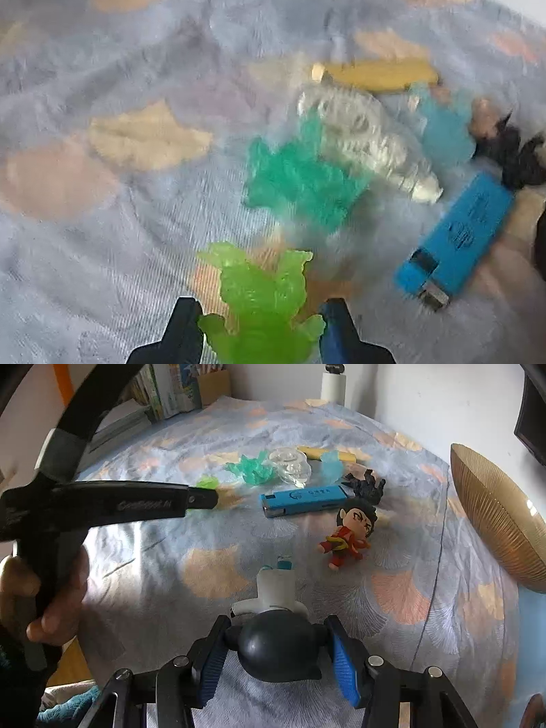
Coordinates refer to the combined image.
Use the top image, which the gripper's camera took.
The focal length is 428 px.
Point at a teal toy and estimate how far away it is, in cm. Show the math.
Location: (305, 182)
Endpoints: (248, 149), (364, 192)
Size in the image = √((364 − 248)² + (192 − 149)²) = 124 px
Real size ≈ 5.0 cm
Depth = focal length × real size ÷ size in the image = 428 × 5.0 ÷ 124 = 17.3 cm
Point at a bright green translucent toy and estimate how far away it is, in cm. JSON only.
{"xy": [263, 317], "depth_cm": 10.6}
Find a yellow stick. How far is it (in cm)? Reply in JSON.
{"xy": [381, 74], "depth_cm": 22.7}
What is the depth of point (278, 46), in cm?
24.6
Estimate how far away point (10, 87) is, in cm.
19.5
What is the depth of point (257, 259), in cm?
15.5
